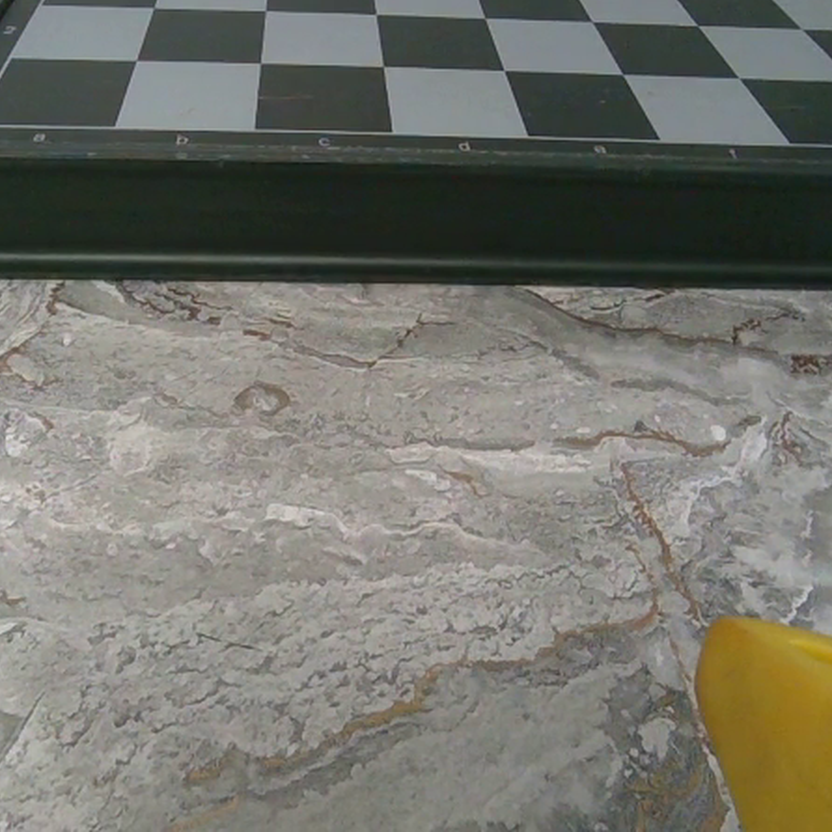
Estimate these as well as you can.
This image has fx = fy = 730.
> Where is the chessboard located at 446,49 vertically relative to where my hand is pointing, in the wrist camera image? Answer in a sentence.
I'd say 70 millimeters up.
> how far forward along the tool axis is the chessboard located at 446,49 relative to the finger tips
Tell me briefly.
About 203 millimeters.
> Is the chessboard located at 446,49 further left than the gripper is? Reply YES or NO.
NO
